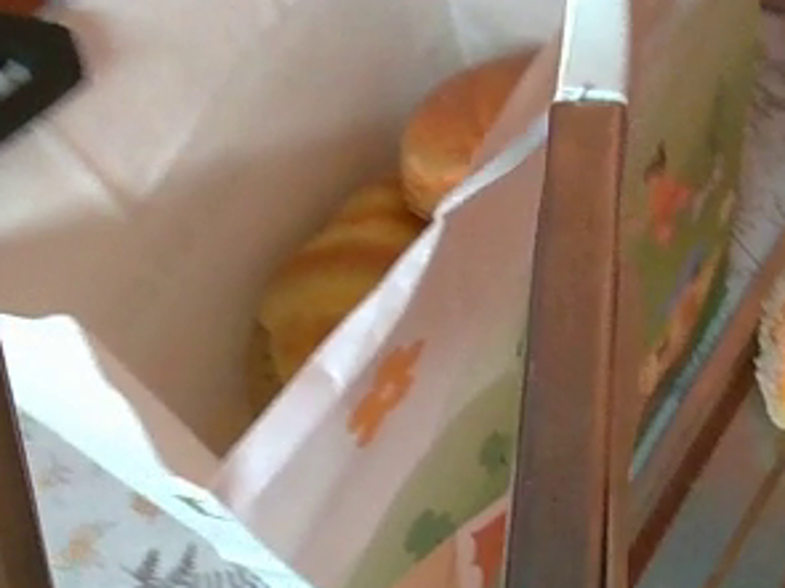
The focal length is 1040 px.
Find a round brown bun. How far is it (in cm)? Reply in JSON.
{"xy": [448, 131], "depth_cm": 32.7}
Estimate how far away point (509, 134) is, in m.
0.207
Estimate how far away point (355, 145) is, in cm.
35.4
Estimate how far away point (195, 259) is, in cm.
31.7
